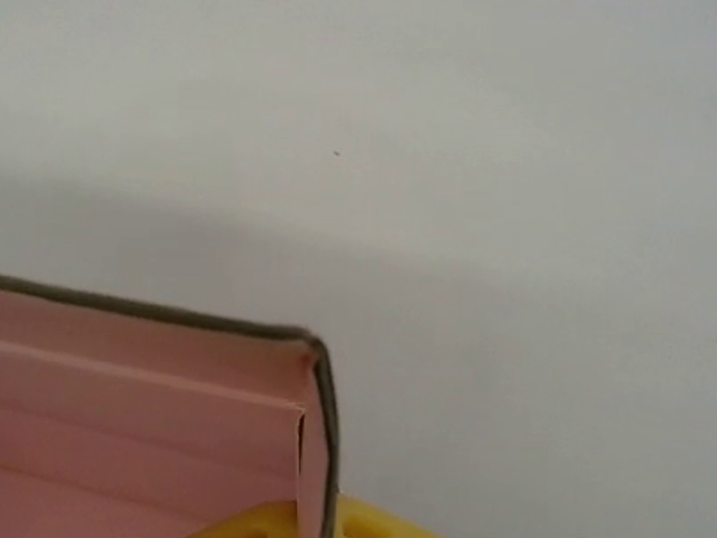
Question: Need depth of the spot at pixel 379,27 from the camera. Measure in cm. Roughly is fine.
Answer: ~35 cm.

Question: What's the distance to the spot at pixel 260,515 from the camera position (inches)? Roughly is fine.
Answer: ~3 in.

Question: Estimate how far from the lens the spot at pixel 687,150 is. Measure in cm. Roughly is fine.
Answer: ~30 cm.

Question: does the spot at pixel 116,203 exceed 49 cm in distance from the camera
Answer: No.

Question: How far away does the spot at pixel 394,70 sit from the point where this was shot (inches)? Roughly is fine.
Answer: ~13 in.

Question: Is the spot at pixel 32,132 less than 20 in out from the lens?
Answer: Yes.

